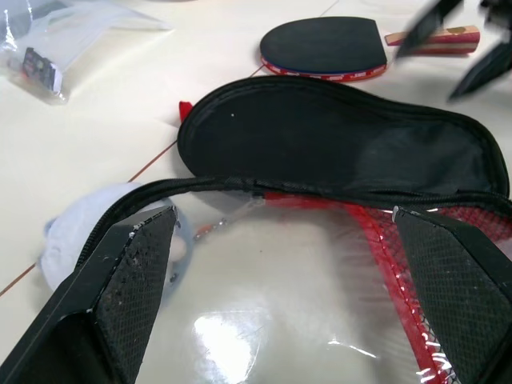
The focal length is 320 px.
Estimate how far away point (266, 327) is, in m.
0.180
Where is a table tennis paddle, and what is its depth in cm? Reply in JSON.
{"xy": [323, 46], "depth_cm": 37.6}
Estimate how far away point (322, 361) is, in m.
0.167
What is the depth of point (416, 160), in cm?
24.9
